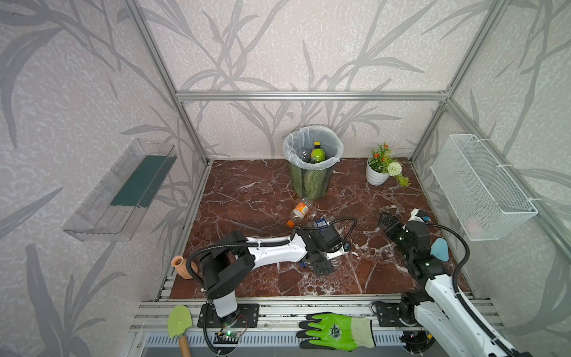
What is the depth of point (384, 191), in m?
1.101
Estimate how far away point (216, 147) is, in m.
1.209
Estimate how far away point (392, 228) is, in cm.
73.9
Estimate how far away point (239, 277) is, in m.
0.438
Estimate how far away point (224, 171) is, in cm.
118.3
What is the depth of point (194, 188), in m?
1.167
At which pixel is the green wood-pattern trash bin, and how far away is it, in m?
(310, 185), 0.962 m
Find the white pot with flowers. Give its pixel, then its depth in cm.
(381, 164), 102.9 cm
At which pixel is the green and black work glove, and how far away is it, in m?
(329, 330), 0.709 m
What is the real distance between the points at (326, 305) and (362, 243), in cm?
28.5
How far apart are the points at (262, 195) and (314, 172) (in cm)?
32.9
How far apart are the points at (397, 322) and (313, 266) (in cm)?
33.3
